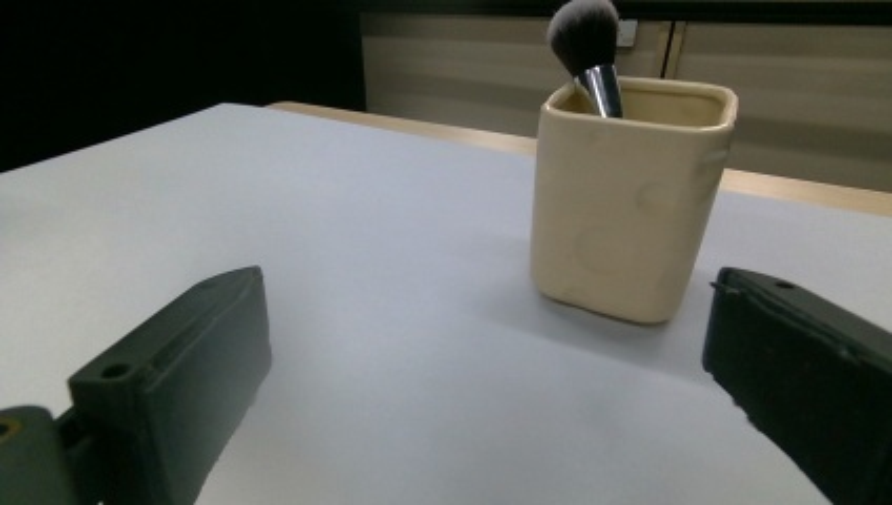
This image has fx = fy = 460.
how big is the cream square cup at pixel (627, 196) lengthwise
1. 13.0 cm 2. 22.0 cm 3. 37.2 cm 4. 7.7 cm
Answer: 1.
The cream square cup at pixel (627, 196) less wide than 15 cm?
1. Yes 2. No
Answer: 1.
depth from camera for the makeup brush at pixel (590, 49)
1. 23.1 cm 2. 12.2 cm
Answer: 1.
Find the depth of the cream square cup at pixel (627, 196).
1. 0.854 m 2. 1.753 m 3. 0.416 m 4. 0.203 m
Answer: 4.
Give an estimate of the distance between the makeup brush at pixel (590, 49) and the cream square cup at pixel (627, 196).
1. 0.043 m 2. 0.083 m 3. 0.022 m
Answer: 2.
